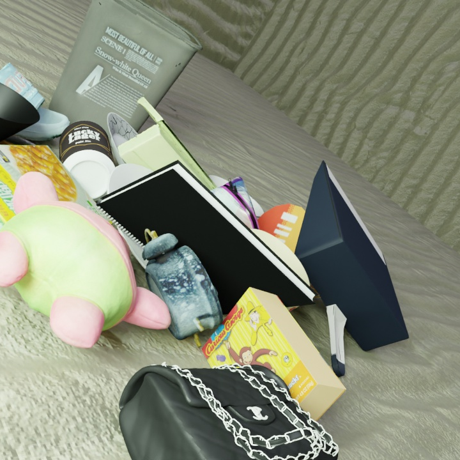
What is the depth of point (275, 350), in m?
0.544
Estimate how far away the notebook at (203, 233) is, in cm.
61.6
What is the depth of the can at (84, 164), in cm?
78.1
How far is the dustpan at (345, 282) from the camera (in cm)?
82.6
